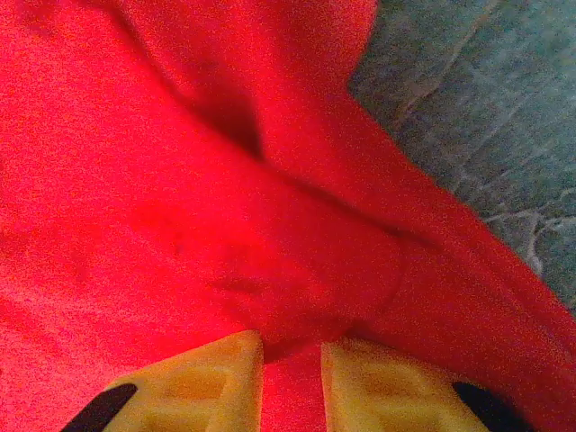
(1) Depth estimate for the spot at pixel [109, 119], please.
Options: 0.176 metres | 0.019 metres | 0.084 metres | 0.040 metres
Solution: 0.084 metres
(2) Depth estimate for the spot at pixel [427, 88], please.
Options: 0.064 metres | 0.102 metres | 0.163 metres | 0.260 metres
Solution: 0.064 metres
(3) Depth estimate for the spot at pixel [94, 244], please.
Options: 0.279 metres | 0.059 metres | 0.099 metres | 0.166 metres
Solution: 0.099 metres
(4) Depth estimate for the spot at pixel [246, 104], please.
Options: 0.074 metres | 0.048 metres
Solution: 0.074 metres
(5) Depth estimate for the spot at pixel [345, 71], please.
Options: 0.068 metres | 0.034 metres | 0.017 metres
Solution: 0.068 metres
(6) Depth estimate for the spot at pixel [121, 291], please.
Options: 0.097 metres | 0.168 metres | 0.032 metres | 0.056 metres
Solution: 0.097 metres
